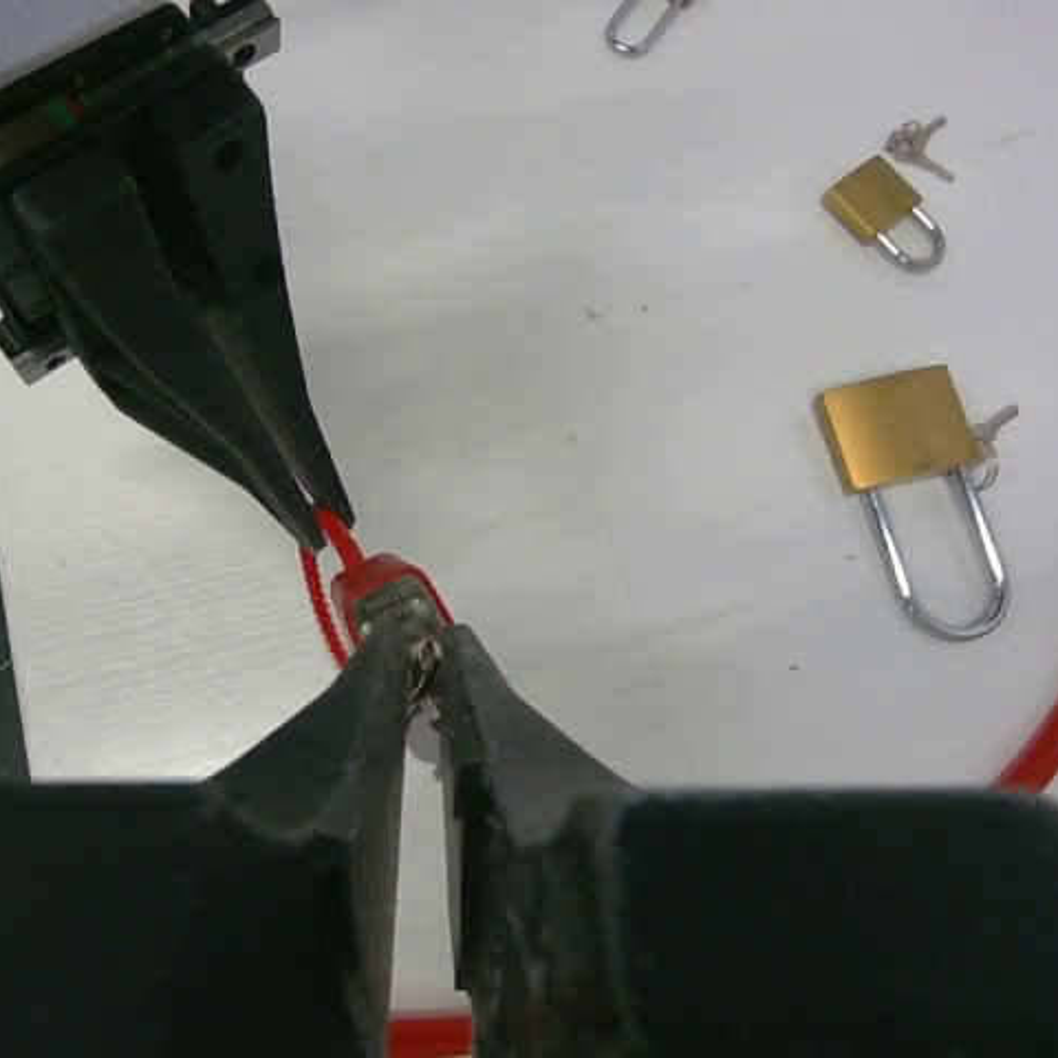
I want to know how far the brass padlock @ [871, 199] is from the small silver key @ [907, 144].
Answer:
roughly 5.1 centimetres
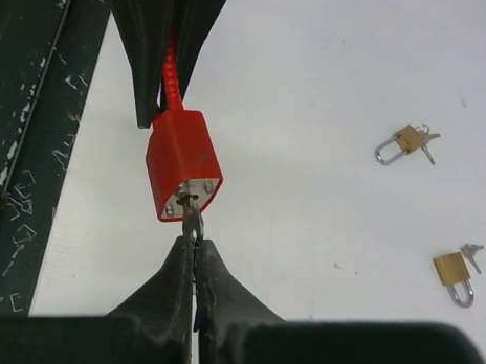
I want to know how far the small brass padlock @ [451, 268] is from the small key @ [470, 249].
Answer:
roughly 5.5 centimetres
